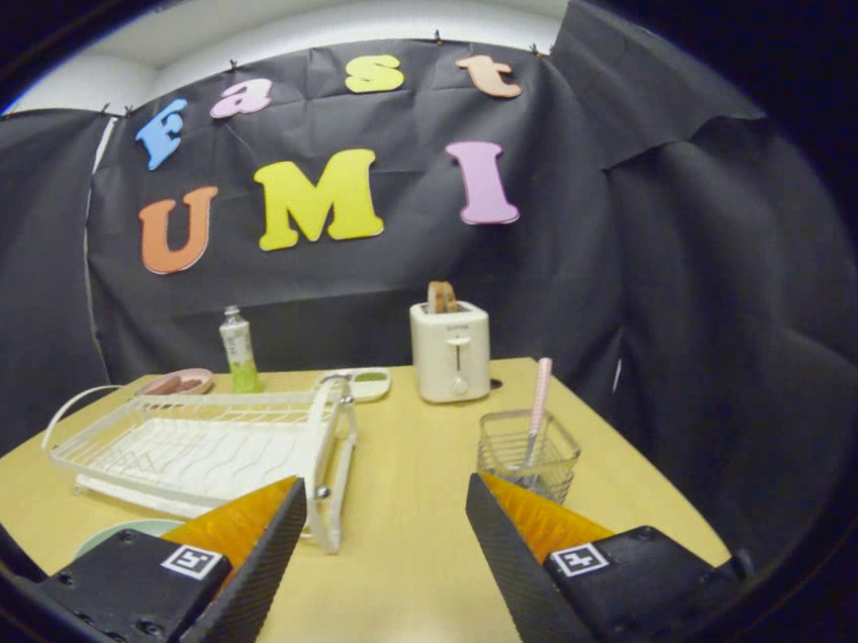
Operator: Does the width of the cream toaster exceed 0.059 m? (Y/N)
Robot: Y
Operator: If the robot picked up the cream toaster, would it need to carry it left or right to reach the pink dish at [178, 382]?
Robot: left
